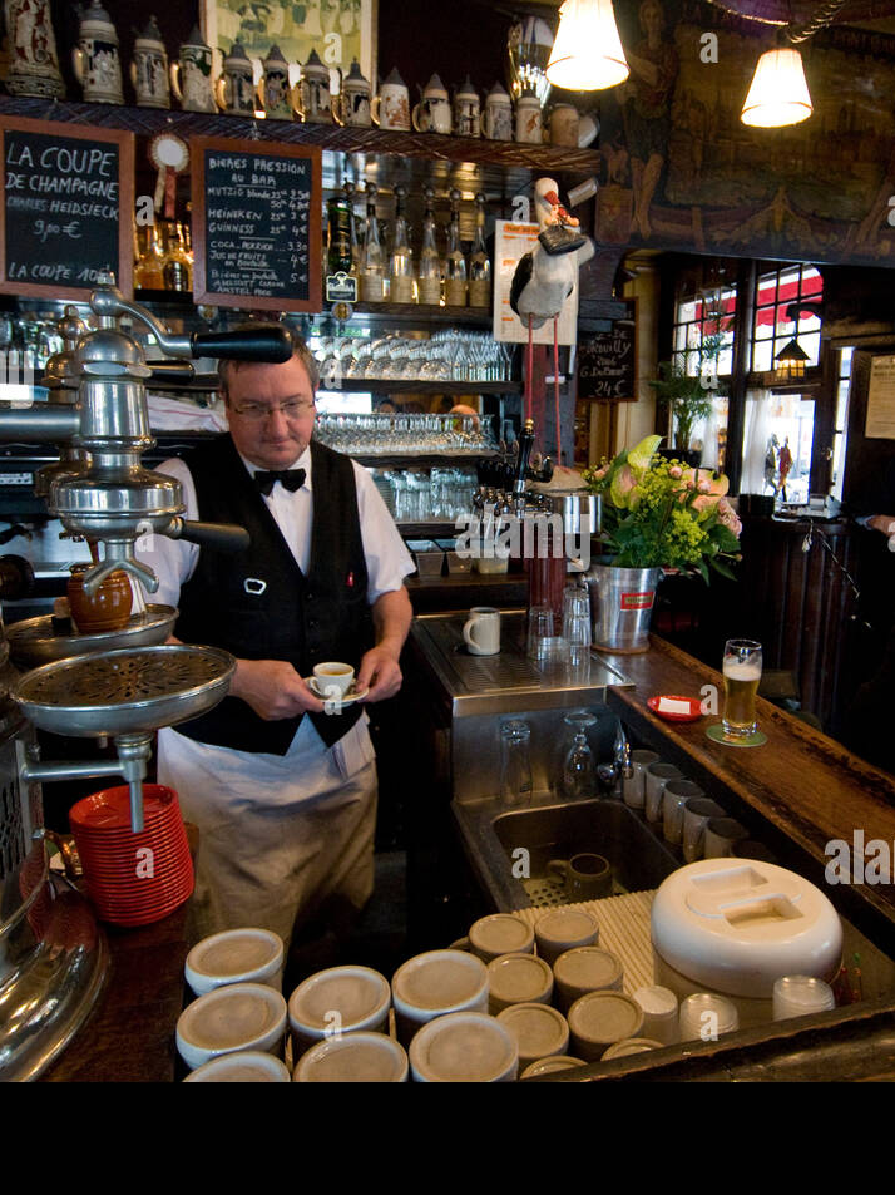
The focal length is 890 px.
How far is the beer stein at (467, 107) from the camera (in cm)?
382.8
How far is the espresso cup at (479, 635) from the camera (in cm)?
247.3
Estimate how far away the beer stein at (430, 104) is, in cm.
377.5
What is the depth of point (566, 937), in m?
1.314
